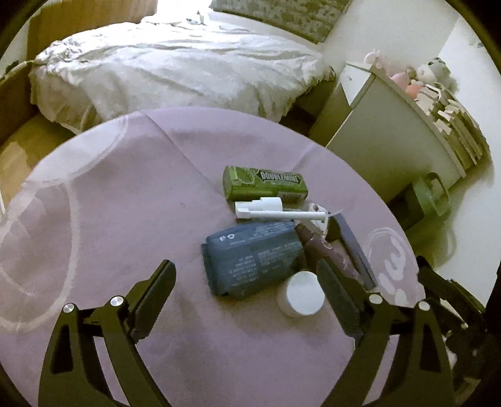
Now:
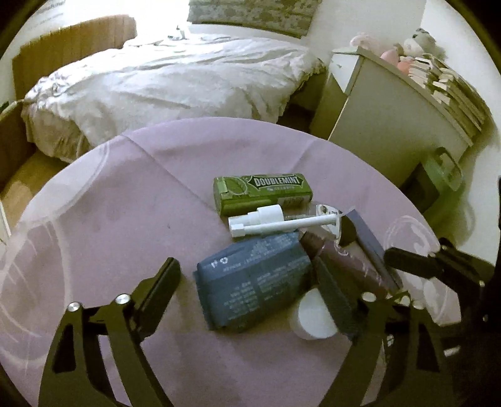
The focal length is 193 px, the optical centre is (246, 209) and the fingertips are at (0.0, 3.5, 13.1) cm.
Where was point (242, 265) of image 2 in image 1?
[246, 241]
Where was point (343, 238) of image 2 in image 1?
[329, 235]
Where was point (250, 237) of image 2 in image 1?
[252, 221]
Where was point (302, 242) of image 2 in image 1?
[296, 230]
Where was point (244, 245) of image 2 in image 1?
[248, 226]
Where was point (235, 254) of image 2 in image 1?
[240, 232]
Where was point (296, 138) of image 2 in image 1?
[297, 141]
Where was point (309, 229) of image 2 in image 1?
[302, 221]
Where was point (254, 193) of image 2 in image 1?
[260, 184]
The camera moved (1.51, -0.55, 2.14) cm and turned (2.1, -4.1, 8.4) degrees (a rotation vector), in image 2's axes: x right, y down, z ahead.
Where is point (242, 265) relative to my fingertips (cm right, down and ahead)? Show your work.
Match in image 1: (246, 241)
Lens distortion: small
Without the rotation = (246, 241) rotated by (-2.1, 4.1, -8.4) degrees = (265, 247)
Disparity in x = 265 - 242 = 23 px
Pixels from centre = 265 - 246 = 19 px
Depth = (focal length * move right - pixels from centre * move ahead) / disparity = (193 * 1.51 - 19 * 2.14) / 23 = (291.43 - 40.66) / 23 = 250.77 / 23 = 10.9 cm
Right of the camera = (x - centre x) * depth / focal length = (242 - 246) * 10.9 / 193 = -0.2 cm
Down from the camera = (y - centre y) * depth / focal length = (265 - 209) * 10.9 / 193 = 3.2 cm
Offset = (right, down, depth) - fingertips = (-0.2, 3.2, 10.9) - (0.0, 3.5, 13.1) = (-0.2, -0.3, -2.2) cm
If I closed now, would that point be between the fingertips? yes
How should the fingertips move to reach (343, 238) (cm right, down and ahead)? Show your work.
Match in image 1: (329, 235)
Lens distortion: too large to triangulate
Estimated depth: about 15.1 cm
Right of the camera: about 8.4 cm
Down from the camera: about 2.5 cm
Offset = (right, down, depth) - fingertips = (8.4, 2.5, 15.1) - (0.0, 3.5, 13.1) = (8.4, -1.0, 2.0) cm
If I closed now, would that point be between the fingertips? no
